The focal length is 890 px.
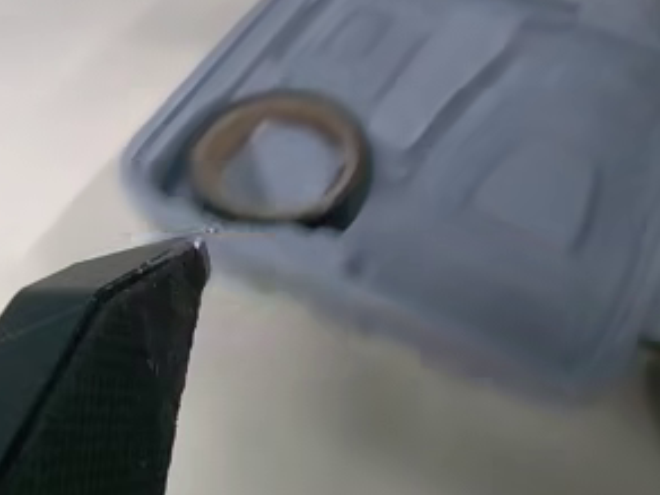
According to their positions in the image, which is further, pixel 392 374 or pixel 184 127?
pixel 184 127

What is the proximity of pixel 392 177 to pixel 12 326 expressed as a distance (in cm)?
14.4

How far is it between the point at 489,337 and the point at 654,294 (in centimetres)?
3.7

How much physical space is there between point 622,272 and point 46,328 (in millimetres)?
145

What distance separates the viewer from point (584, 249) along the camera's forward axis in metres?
0.195

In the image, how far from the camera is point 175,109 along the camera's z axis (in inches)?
8.49

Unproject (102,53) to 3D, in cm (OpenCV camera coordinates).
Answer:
(-6.3, -5.4, 25.1)

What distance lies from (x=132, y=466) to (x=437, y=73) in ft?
0.548

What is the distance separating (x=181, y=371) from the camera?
0.097 metres

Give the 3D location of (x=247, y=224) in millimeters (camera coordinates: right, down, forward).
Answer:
(-18, -5, 200)

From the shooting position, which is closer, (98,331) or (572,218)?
(98,331)

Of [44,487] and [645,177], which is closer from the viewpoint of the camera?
[44,487]

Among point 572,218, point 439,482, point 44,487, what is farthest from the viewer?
point 572,218

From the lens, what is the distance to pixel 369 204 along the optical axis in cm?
20.7

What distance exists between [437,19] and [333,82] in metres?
0.037

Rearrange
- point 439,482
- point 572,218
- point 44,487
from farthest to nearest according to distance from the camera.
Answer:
point 572,218 → point 439,482 → point 44,487

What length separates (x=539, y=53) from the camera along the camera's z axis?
0.232 metres

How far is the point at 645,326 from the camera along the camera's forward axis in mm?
175

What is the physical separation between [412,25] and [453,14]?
12 millimetres

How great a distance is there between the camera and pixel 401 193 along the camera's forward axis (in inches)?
8.19

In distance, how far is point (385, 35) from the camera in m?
0.238

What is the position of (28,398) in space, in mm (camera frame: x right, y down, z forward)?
(-21, 11, 66)

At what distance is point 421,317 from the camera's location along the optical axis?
0.180m
